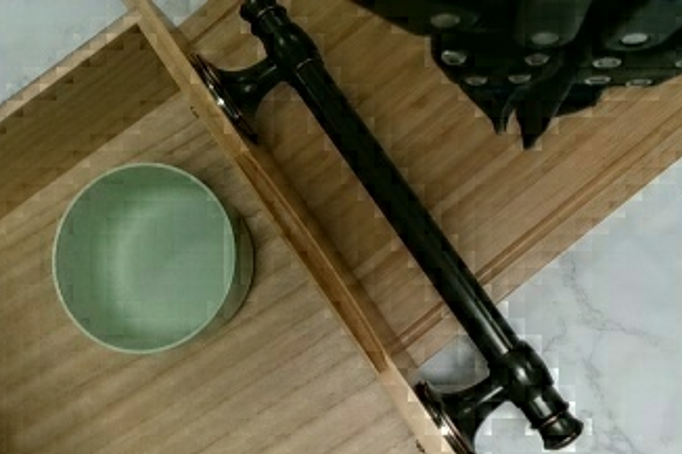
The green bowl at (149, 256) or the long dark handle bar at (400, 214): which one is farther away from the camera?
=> green bowl
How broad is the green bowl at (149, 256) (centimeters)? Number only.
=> 11.4
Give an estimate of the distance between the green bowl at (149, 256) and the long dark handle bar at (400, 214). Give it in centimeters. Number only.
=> 17.5
